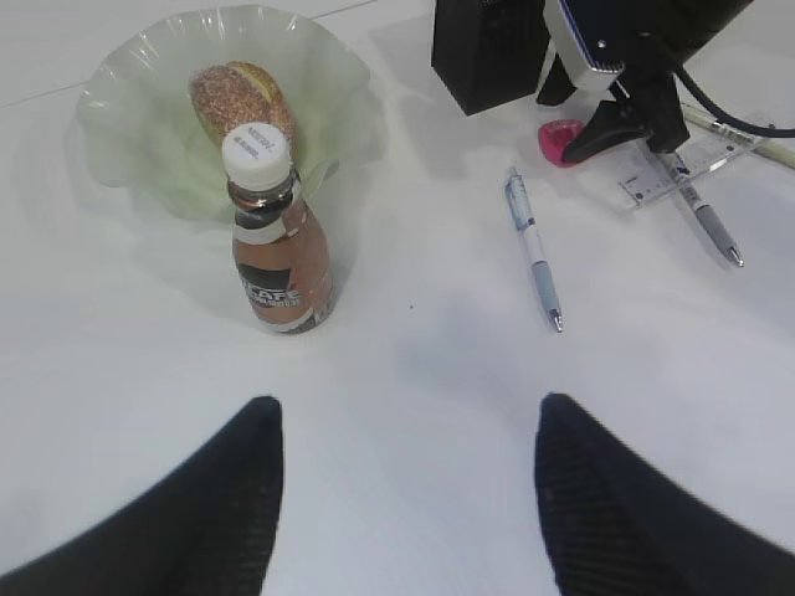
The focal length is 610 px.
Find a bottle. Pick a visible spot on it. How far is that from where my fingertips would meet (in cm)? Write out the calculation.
Where the fingertips would meet: pixel (410, 438), depth ≈ 12.0 cm
Bottle: pixel (280, 248), depth ≈ 34.2 cm
Forward = object depth − fingertip depth = 34.2 − 12.0 = 22.2 cm
Right of the fingertips ≈ -6.9 cm
Down from the fingertips ≈ -4.8 cm
Total distance = √(forward² + right² + down²) = √(22.2² + (-6.9)² + (-4.8)²) = 23.7 cm
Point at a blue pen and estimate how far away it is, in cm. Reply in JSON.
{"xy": [514, 185], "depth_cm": 48.6}
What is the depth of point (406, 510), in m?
0.371
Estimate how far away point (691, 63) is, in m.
0.577
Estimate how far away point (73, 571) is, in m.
0.065
